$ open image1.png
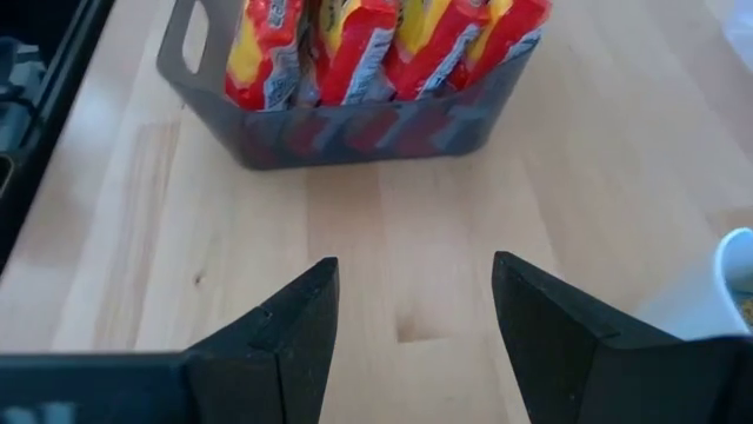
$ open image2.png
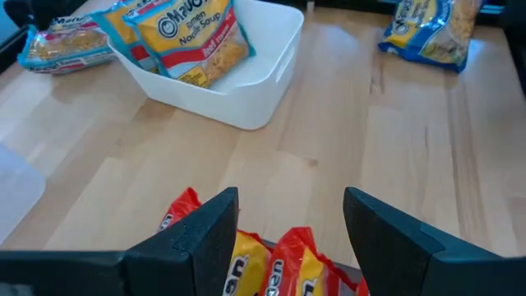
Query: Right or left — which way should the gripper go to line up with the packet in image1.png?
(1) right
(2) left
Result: 2
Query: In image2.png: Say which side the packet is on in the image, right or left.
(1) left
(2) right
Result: 2
